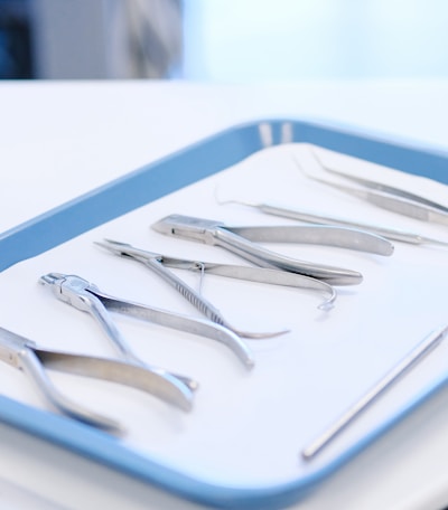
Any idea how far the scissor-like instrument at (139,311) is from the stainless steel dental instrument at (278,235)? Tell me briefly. Roughly 12.6 cm in a straight line.
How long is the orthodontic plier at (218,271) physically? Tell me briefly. Around 13.1 cm, longest side.
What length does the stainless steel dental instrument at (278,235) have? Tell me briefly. 13.4 cm.
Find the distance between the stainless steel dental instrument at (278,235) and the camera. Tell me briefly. Maybe 92.1 cm.
